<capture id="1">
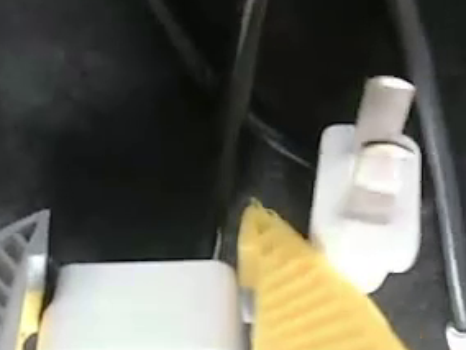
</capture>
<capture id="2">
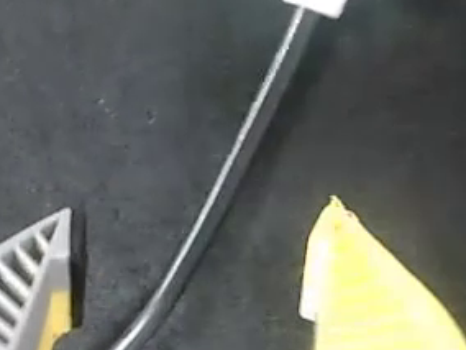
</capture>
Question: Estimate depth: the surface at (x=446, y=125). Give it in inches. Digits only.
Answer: 6

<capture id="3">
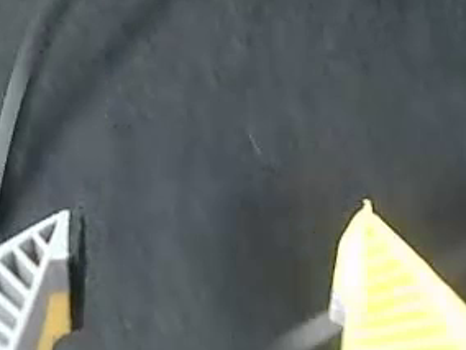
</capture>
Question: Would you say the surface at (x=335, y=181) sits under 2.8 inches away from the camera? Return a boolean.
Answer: false

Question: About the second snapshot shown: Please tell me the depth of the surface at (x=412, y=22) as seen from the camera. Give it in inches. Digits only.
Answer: 6

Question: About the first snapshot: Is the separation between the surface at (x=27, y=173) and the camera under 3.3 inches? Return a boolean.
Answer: false

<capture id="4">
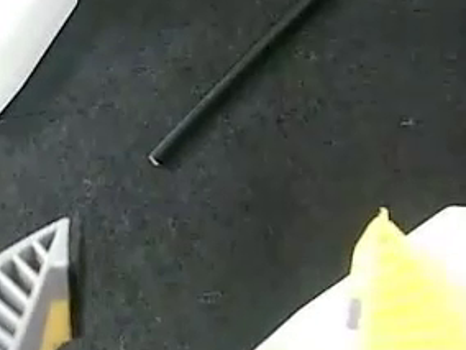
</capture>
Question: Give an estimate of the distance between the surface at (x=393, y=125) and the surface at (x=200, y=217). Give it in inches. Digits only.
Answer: 2

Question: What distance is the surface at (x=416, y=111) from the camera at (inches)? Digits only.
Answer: 7

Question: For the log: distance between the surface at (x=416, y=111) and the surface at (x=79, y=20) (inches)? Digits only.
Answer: 4

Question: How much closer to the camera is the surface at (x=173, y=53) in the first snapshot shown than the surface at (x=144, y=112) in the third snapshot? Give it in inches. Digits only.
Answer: 2

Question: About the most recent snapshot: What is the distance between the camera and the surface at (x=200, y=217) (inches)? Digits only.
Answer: 7

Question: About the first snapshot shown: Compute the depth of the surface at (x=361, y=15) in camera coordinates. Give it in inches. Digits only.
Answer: 5

